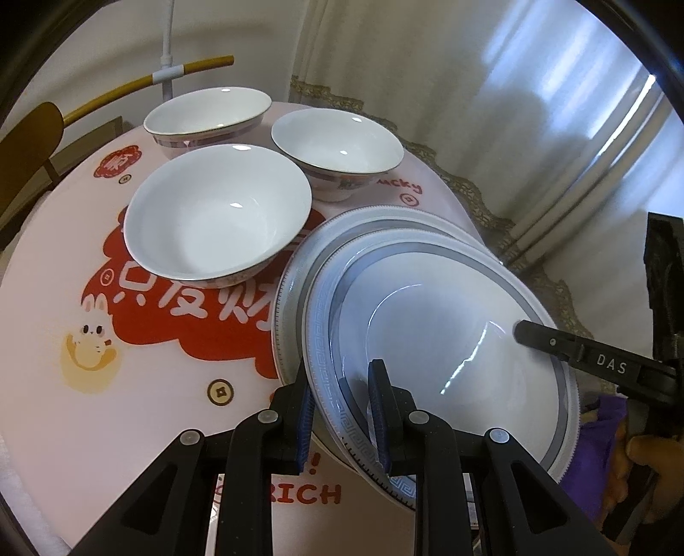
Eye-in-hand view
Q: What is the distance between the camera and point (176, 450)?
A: Roughly 5.7cm.
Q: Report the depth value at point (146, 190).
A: Roughly 13.6cm.
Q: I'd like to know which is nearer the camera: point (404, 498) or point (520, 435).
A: Point (404, 498).
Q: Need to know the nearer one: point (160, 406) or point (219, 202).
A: Point (160, 406).
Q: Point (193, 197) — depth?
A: Roughly 17.2cm.
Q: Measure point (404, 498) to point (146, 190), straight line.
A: Roughly 22.4cm.
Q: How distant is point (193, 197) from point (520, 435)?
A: Roughly 28.1cm.
